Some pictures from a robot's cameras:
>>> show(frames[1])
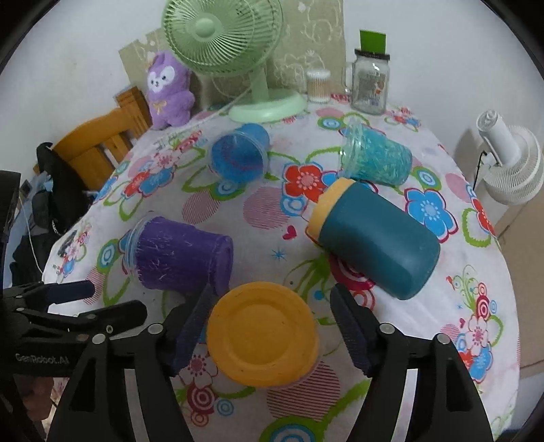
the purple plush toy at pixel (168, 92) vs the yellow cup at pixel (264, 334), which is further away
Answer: The purple plush toy sits farther back.
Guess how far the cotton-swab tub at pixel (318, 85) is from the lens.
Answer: About 36.6 centimeters from the camera.
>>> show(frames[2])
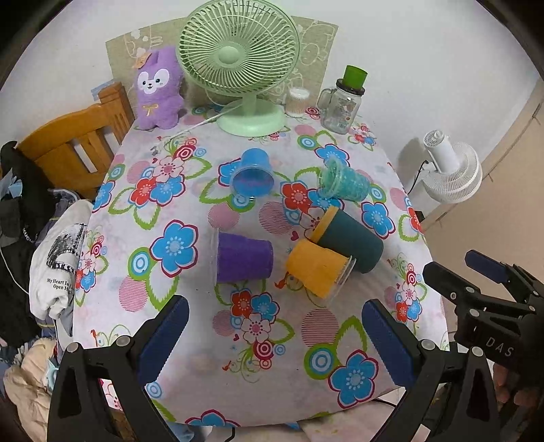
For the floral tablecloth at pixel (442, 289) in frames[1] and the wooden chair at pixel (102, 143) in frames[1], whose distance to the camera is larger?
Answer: The wooden chair lies farther out.
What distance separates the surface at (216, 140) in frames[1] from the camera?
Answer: Close to 21.9 centimeters.
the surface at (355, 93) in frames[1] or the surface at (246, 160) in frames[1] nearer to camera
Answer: That's the surface at (246, 160) in frames[1].
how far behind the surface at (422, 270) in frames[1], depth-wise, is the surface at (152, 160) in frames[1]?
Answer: That's about 23.9 centimeters.
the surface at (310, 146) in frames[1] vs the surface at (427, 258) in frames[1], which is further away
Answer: The farther one is the surface at (310, 146) in frames[1].
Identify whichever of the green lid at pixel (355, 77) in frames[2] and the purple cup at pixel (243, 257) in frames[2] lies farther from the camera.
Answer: Farther: the green lid
